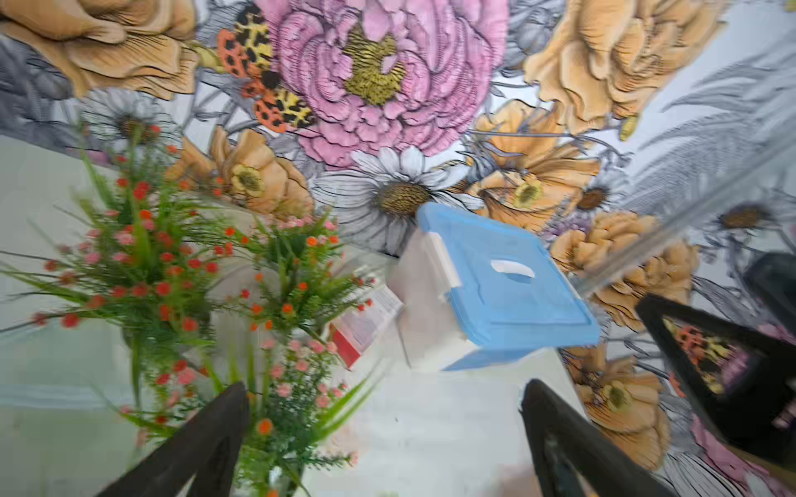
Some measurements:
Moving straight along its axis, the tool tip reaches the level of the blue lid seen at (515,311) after 25.2 cm.
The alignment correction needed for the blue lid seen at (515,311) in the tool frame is 18.1 cm to the right and 17.8 cm down.
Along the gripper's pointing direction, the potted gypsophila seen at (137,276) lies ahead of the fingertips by 13.1 cm.
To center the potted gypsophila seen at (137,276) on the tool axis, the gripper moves 20.9 cm to the left and 4.2 cm down.
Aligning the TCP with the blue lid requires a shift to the right.
